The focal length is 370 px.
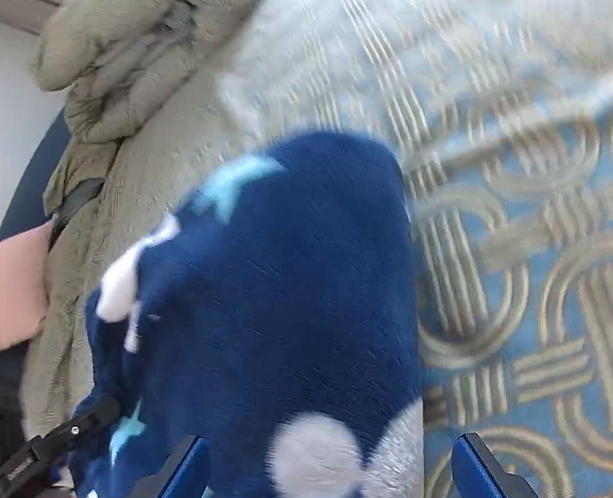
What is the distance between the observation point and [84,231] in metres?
0.857

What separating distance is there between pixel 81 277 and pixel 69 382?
264 millimetres

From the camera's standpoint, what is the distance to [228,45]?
665 millimetres

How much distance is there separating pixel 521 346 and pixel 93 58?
1.040m

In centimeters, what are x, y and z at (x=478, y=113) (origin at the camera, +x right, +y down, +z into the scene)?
(9.2, -8.1, 18.5)

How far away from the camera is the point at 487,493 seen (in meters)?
0.069

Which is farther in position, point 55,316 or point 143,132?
point 143,132

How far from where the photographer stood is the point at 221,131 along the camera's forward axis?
44.2cm

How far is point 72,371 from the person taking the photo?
0.606 meters

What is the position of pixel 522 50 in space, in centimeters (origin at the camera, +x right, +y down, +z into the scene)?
(12.4, -13.1, 17.9)

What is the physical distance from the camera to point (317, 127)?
0.287m

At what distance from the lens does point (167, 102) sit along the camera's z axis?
32.40 inches

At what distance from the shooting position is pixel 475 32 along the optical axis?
21.2 cm

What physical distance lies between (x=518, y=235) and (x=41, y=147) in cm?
181.3

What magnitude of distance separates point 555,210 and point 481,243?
3.8cm

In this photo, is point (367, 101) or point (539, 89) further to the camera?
point (367, 101)

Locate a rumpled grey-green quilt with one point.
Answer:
[136, 34]
